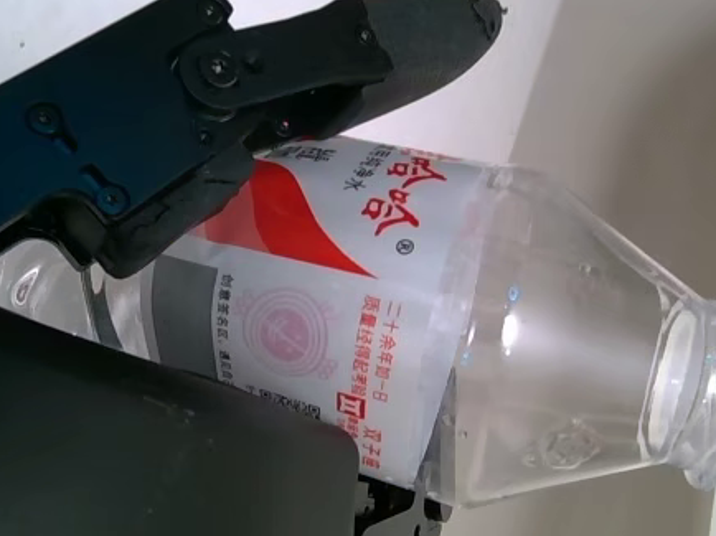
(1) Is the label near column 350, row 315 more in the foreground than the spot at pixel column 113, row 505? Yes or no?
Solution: No.
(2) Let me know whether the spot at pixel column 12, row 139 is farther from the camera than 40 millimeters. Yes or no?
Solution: Yes.
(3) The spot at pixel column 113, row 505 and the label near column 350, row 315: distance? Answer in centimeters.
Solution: 4.3 centimeters.
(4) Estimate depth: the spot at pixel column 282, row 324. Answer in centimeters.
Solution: 9.8 centimeters.
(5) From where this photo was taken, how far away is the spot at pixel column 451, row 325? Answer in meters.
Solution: 0.091 meters.
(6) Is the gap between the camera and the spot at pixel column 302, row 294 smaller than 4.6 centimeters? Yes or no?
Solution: No.
